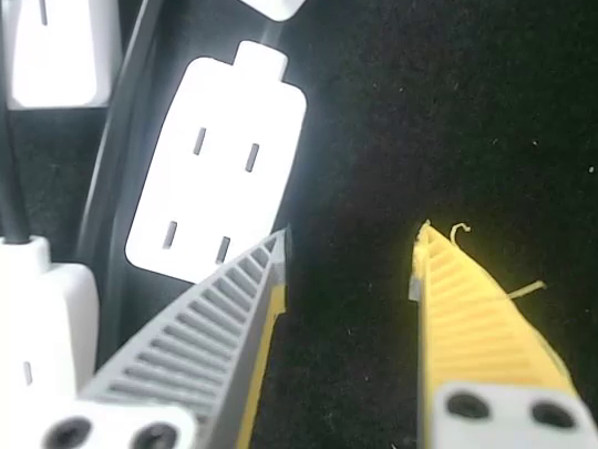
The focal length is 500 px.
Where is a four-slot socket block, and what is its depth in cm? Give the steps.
Location: (216, 187)
Endpoints: (186, 279), (258, 43)
Size in the image = √((258 − 186)² + (279 − 43)²) = 247 px
True size ≈ 5.5 cm
Distance = focal length × true size ÷ size in the image = 500 × 5.5 ÷ 247 = 11.1 cm
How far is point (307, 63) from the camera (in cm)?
13.1
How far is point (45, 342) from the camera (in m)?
0.106
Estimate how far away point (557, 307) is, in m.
0.140
